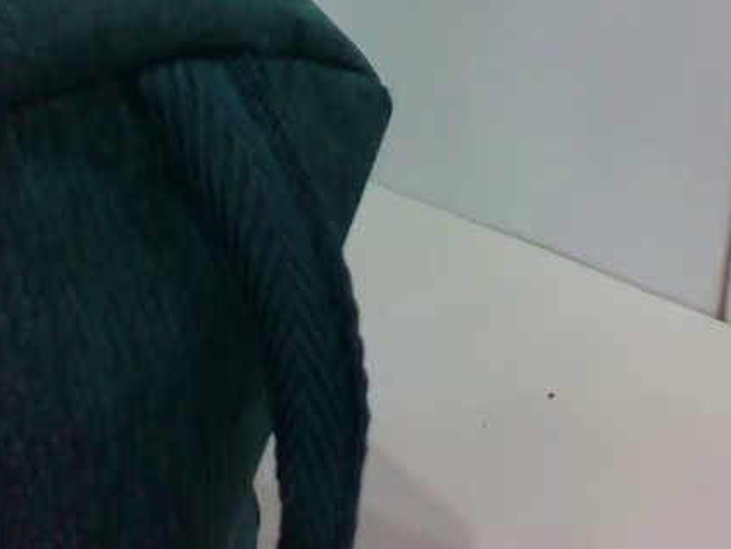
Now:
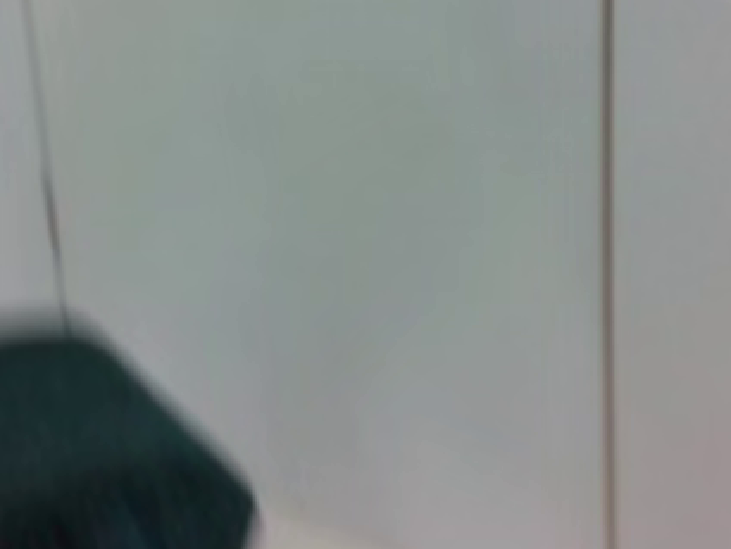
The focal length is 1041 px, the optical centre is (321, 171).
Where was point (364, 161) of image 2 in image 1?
out of view
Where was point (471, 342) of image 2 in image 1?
[608, 31]
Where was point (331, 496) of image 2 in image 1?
[426, 207]
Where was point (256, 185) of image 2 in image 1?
out of view
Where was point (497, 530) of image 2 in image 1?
[616, 245]
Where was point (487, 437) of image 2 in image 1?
[615, 142]
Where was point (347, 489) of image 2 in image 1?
[444, 200]
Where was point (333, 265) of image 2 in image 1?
out of view
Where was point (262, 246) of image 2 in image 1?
out of view
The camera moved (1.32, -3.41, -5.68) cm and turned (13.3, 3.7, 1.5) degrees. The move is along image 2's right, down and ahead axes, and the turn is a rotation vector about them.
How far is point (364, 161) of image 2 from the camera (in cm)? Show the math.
In image 1: out of view, so can't triangulate
Estimated depth ≈ 42.8 cm
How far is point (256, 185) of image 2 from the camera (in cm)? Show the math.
In image 1: out of view, so can't triangulate
Estimated depth ≈ 47.2 cm
